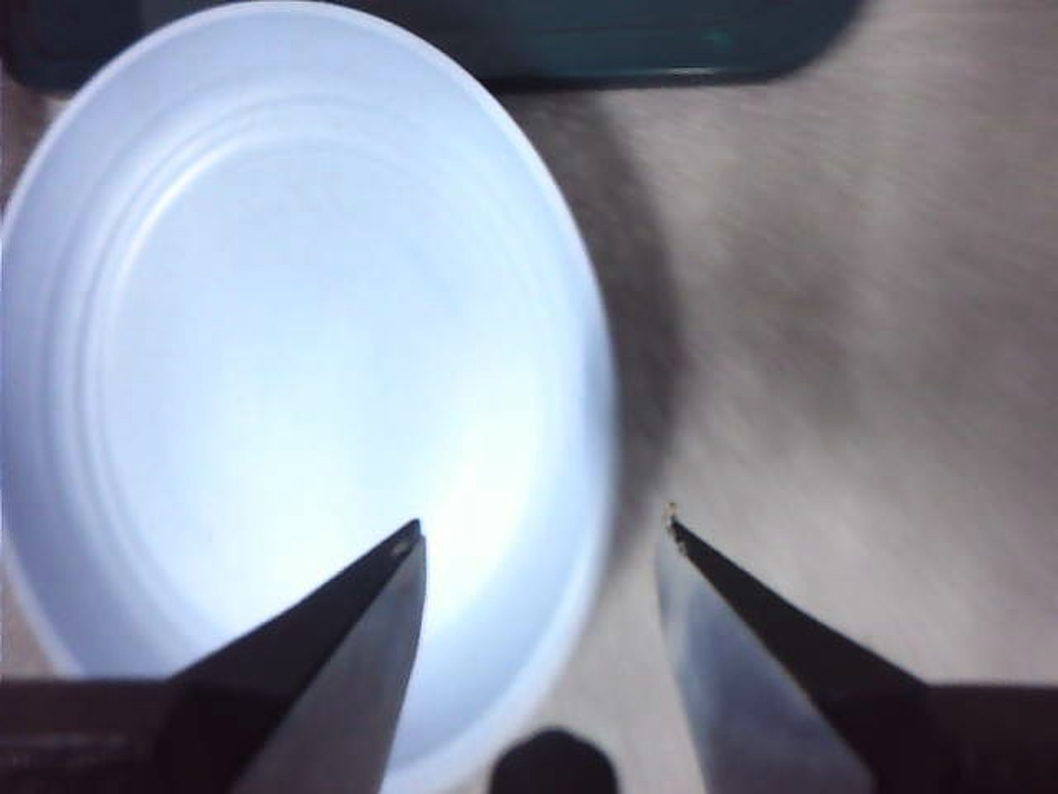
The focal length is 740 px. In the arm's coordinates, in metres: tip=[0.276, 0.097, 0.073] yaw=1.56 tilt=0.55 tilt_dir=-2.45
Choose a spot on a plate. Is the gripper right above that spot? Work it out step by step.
Plate: pixel (306, 321)
Spot straight below the gripper: (639, 526)
Offset right in the picture ≈ -0.095 m
Offset up in the picture ≈ 0.052 m
Picture right, in the arm's axes = (cos(yaw), sin(yaw)) = (cos(1.56), sin(1.56)) = (0.011, 1.000)
Picture up, in the arm's axes = (-sin(yaw), cos(yaw)) = (-1.000, 0.011)
Move = offset right * picture right + offset up * picture up = -0.095 * (0.011, 1.000) + 0.052 * (-1.000, 0.011) = (-0.053, -0.094) m
New position = tip + move = (0.276, 0.097) + (-0.053, -0.094) = (0.223, 0.003) m
Length of the move = sqrt((-0.053)^2 + (-0.094)^2) = 0.108 m
Lined up (within 0.02 m)? 0.108 >= 0.02, so no
